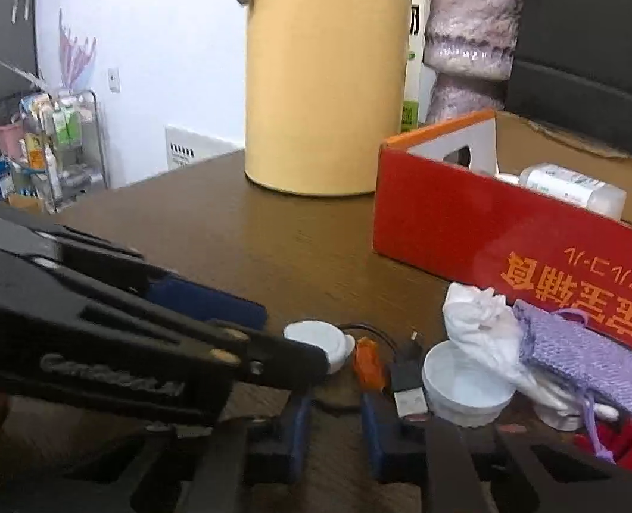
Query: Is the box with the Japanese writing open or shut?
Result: Open at the top
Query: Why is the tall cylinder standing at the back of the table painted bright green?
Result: The tall cylinder isn't green; it's a pale yellow.
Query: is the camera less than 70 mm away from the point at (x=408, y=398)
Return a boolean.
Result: false
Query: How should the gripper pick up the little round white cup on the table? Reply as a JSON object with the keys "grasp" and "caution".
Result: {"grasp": "close gently on opposite sides of the rim", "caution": "avoid snagging the crumpled white material beside it"}
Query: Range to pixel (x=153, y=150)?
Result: 1316 mm
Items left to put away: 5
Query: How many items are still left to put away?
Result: There are 5 items left to put away.
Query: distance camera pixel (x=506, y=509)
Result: 69 mm
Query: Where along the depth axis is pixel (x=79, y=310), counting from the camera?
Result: 91 mm
